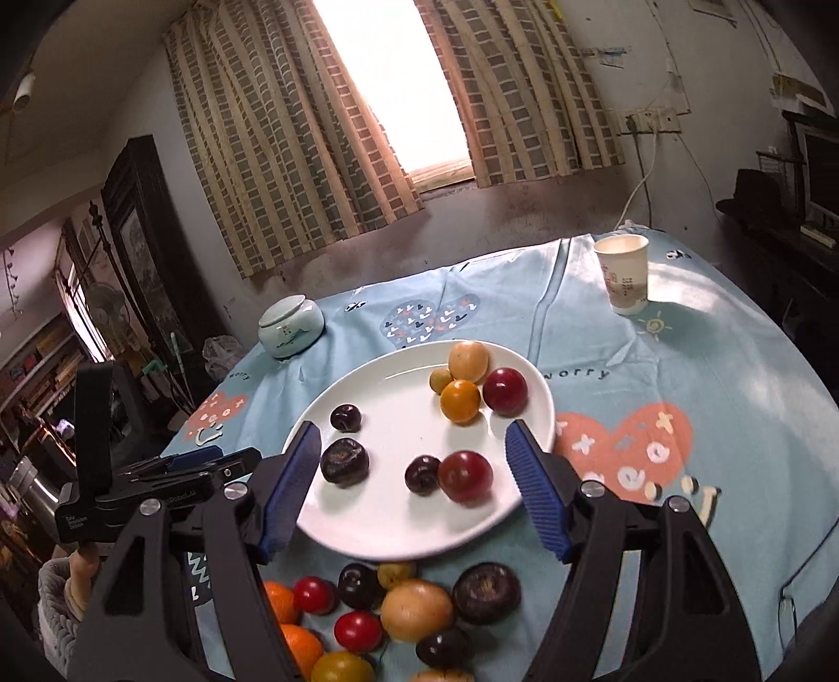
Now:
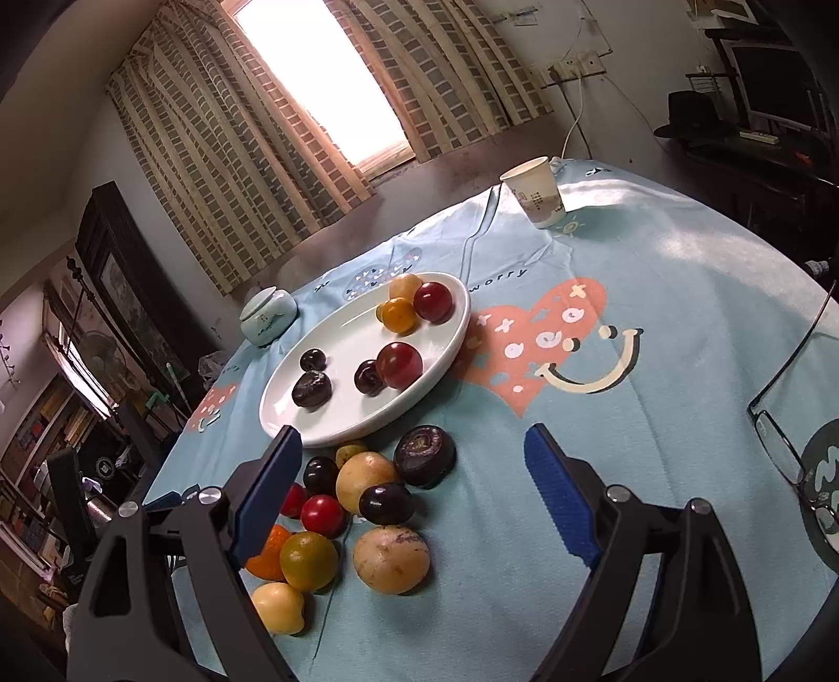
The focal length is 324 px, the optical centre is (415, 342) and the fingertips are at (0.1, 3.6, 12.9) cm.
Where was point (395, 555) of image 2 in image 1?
out of view
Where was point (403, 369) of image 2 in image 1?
[473, 487]
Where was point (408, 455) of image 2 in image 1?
[472, 597]
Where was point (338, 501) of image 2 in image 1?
[381, 625]
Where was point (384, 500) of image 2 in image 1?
[443, 649]
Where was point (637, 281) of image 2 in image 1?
[723, 427]
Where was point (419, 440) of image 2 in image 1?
[485, 582]
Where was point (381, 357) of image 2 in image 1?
[448, 466]
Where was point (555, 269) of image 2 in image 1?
[641, 384]
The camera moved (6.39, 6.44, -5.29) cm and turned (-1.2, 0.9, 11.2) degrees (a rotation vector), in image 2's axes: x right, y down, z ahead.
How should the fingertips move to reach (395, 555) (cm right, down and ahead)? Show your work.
Same point in image 1: out of view, so can't triangulate
Estimated depth ≈ 13.7 cm
Right of the camera ≈ -1.0 cm
Down from the camera ≈ 10.7 cm
From the fingertips = (right, down, depth) - fingertips = (-1.0, 10.7, 13.7) - (0.1, 3.6, 12.9) = (-1.1, 7.1, 0.8) cm
Between the fingers? no
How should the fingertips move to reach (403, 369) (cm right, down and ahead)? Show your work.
Same point in image 1: (473, 487)
Lens distortion: too large to triangulate
Estimated depth ≈ 25.6 cm
Right of the camera = (x - centre x) * depth / focal length = (403 - 415) * 25.6 / 324 = -0.9 cm
Down from the camera = (y - centre y) * depth / focal length = (369 - 342) * 25.6 / 324 = 2.1 cm
From the fingertips = (right, down, depth) - fingertips = (-0.9, 2.1, 25.6) - (0.1, 3.6, 12.9) = (-1.0, -1.5, 12.7) cm
Between the fingers? no
